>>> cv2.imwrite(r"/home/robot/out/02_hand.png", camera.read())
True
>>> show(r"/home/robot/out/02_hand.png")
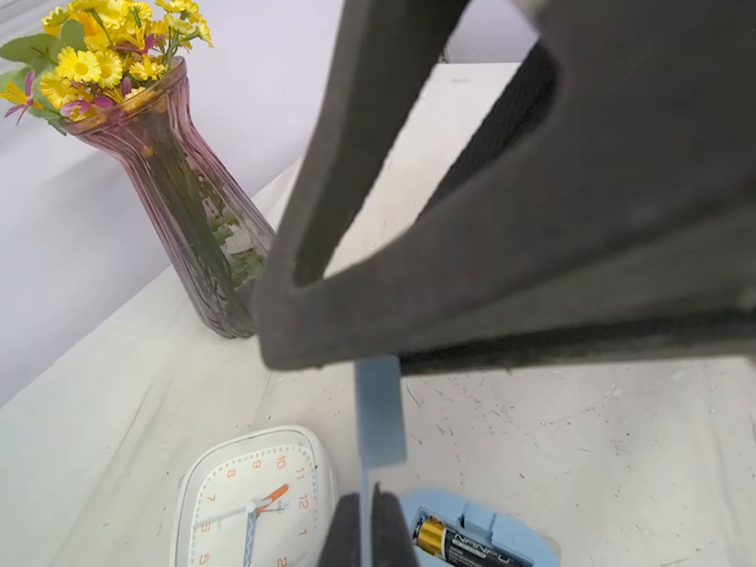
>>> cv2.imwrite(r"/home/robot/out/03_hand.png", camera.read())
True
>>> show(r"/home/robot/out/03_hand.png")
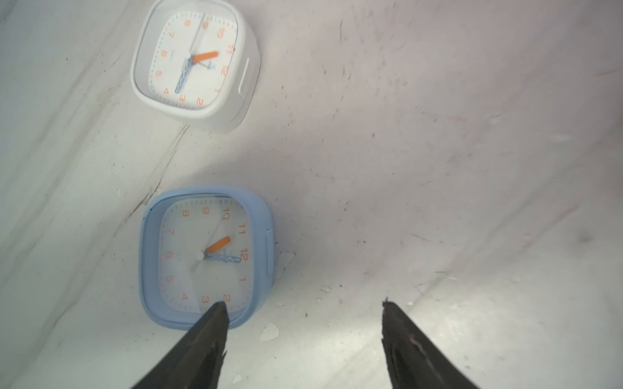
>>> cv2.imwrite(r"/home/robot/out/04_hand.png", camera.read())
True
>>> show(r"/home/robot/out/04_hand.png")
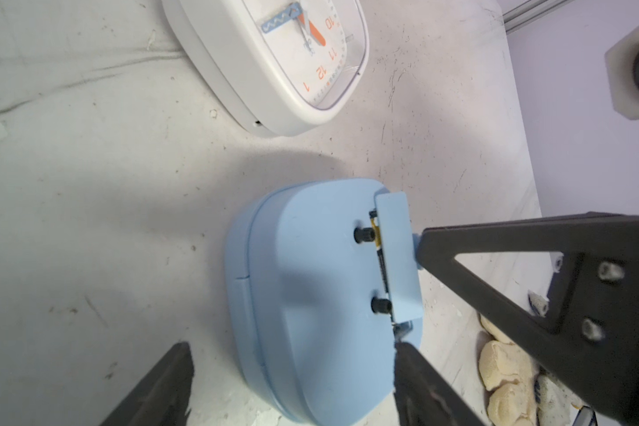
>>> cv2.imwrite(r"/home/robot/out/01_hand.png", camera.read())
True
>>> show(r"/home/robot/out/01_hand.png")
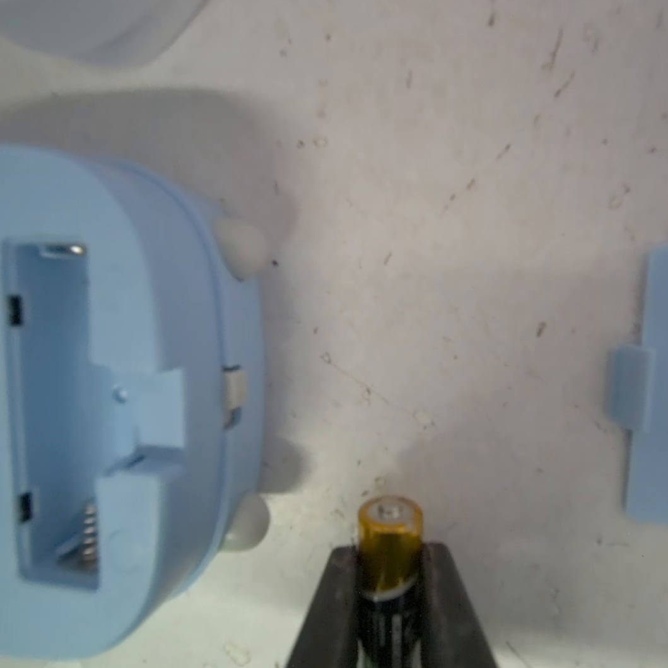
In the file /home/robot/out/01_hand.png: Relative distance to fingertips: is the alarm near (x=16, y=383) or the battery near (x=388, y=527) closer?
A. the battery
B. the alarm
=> A. the battery
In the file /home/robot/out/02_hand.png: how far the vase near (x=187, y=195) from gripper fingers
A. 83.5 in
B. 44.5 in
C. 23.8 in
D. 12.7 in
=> D. 12.7 in
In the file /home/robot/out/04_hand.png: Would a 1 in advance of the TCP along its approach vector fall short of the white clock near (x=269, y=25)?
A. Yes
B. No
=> A. Yes
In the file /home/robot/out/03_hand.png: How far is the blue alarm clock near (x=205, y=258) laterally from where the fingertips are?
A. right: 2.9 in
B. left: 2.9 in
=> B. left: 2.9 in
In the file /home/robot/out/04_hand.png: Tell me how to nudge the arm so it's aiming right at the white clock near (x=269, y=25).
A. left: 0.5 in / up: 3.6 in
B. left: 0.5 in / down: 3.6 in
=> A. left: 0.5 in / up: 3.6 in
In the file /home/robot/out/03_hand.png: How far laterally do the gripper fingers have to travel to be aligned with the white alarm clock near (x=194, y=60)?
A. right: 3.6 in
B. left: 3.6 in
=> B. left: 3.6 in
